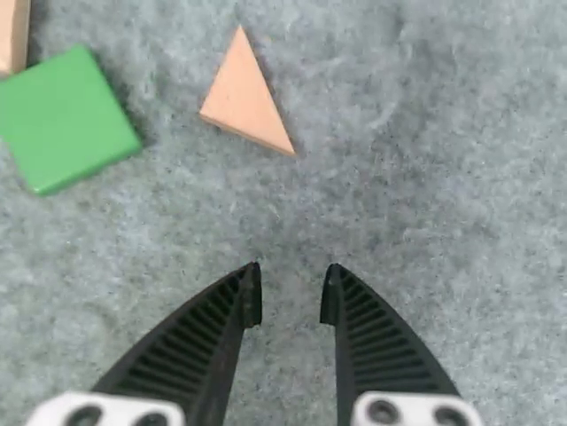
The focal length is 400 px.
Prompt: How far do you reckon the green square at pixel 62,121 is from the tan triangle at pixel 245,96? No need to be exact.
Response: 6 cm.

Prompt: Where along the depth axis is the spot at pixel 43,307, counting from the camera? No need to be exact.
Response: 13 cm.

Prompt: Tell me the distance from the camera to the green square at pixel 62,121. No need to be exact.
Response: 12 cm.

Prompt: From where this photo was taken, how far away is the tan triangle at pixel 245,96? No need to be exact.
Response: 14 cm.

Prompt: Please verify whether the lens is less than 6.5 cm from the spot at pixel 18,98.
Response: No.

